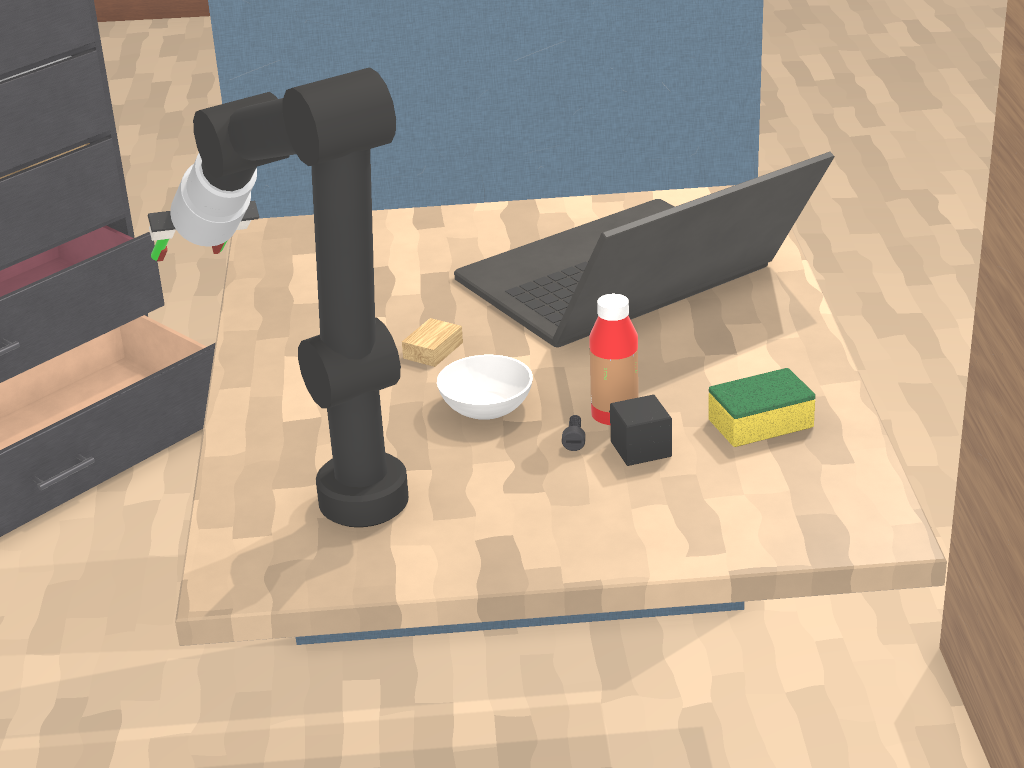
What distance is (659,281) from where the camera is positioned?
74.21 inches

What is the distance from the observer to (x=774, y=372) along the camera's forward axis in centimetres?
174.6

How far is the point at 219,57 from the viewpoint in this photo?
7.266ft

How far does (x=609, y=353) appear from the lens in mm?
1706

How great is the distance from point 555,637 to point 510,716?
0.610 ft

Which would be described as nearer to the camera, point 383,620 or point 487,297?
point 383,620

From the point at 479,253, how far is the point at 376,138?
2.181 feet

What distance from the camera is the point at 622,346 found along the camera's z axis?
1703 mm

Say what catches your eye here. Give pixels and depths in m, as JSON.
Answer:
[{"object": "bottle", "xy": [612, 356], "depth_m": 1.707}, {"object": "bolt", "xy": [574, 435], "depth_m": 1.701}]

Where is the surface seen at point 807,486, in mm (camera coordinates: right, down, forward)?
(274, 95, 1645)

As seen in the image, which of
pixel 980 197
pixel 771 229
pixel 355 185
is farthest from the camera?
pixel 980 197

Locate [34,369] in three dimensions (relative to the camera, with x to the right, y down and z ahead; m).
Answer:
(-0.887, -0.027, 3.297)

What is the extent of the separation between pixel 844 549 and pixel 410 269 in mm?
696

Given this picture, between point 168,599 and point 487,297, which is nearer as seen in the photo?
point 487,297

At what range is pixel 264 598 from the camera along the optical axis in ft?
5.042

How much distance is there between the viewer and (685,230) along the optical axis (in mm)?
1812

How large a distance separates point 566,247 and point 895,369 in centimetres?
142.6

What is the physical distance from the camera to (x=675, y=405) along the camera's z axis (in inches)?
69.86
